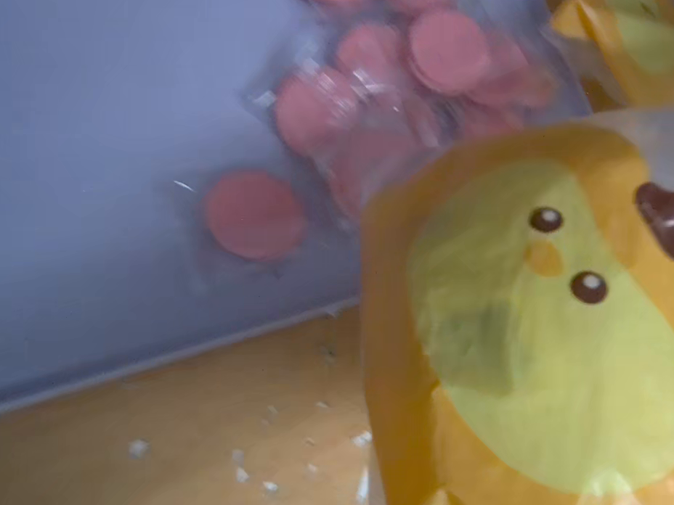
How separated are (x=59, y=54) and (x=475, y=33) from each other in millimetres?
205

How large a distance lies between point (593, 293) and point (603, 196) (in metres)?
0.02

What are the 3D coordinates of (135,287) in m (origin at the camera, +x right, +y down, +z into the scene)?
(-0.087, 0.016, 0.230)

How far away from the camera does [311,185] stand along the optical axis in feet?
0.85

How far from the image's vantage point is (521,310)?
0.09 m

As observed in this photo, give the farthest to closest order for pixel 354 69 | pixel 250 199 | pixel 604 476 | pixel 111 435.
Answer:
1. pixel 354 69
2. pixel 250 199
3. pixel 111 435
4. pixel 604 476

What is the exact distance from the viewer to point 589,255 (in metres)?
0.09

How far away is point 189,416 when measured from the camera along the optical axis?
8.64 inches

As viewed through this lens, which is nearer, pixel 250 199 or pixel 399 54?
pixel 250 199

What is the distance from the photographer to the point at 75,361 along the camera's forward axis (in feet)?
0.71

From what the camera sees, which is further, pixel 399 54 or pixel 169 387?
pixel 399 54

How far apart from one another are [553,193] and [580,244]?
0.038 ft

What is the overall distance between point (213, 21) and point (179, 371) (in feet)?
0.56

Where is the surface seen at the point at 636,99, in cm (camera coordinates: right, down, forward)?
(17.2, -8.2, 27.2)

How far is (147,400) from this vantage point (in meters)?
0.22

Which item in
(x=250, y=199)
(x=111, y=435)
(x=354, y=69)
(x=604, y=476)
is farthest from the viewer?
(x=354, y=69)

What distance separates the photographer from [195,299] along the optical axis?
0.763ft

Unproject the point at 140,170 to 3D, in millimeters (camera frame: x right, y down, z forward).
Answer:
(-89, -33, 247)

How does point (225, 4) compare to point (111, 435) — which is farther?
point (225, 4)

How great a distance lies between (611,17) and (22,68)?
29.0cm

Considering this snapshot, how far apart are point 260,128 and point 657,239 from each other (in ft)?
0.69

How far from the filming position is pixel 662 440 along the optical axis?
76 millimetres

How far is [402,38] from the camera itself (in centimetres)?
27.7
